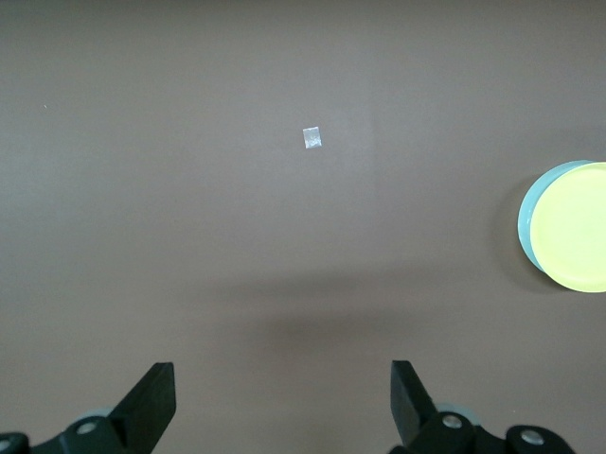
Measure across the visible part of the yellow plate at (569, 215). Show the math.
Physical span ≈ 16.7 cm
Edges: (568, 172), (568, 287)
Span in pixels = 287 - 172 = 115 px
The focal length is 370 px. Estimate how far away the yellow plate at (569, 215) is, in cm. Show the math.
Distance = focal length · physical span / span in pixels = 370 · 16.7 / 115 = 53.7 cm
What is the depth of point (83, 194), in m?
0.582
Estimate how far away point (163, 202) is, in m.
0.576
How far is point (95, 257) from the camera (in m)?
0.592
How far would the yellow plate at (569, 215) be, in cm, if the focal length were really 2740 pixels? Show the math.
Distance = focal length · physical span / span in pixels = 2740 · 16.7 / 115 = 397.9 cm
